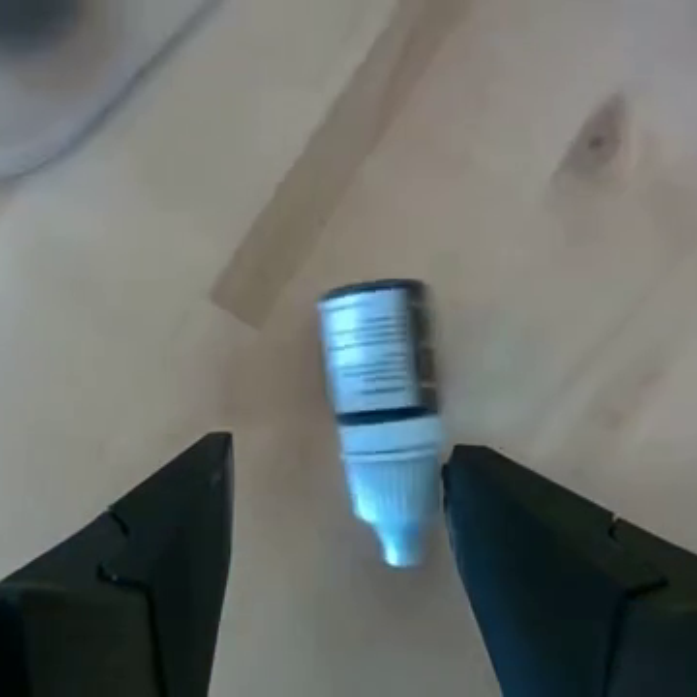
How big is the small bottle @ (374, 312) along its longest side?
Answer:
52 mm.
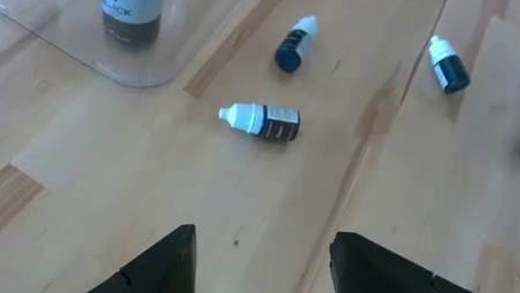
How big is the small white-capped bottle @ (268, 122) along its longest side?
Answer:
48 mm.
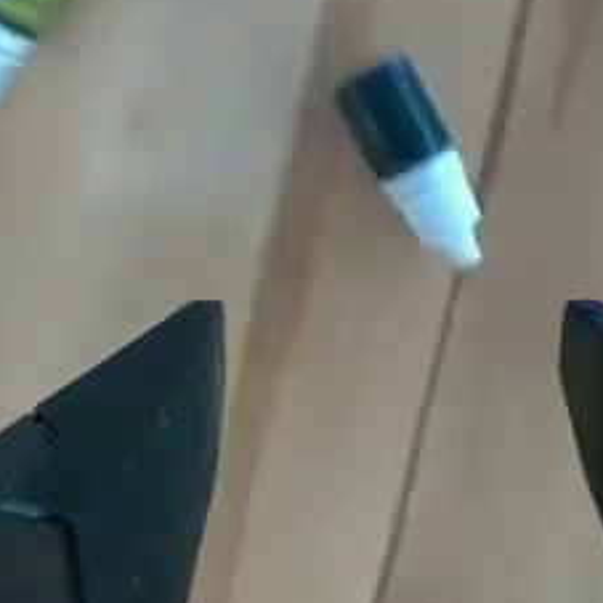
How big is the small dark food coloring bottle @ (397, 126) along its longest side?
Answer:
49 mm.
